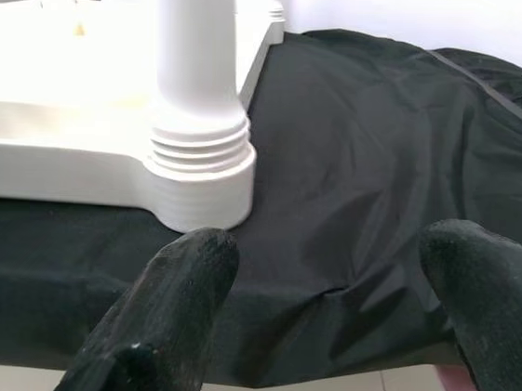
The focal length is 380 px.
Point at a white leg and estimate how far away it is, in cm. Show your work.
Position in the image: (201, 161)
Edges: (154, 106), (241, 106)
Span in pixels = 241 - 154 = 87 px
True span ≈ 4.6 cm
Depth = focal length * true span / span in pixels = 380 * 4.6 / 87 = 20.1 cm
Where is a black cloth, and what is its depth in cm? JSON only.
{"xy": [326, 258], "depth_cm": 22.1}
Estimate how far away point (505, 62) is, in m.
0.633
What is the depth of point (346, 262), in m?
0.221
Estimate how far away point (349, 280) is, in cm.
21.0
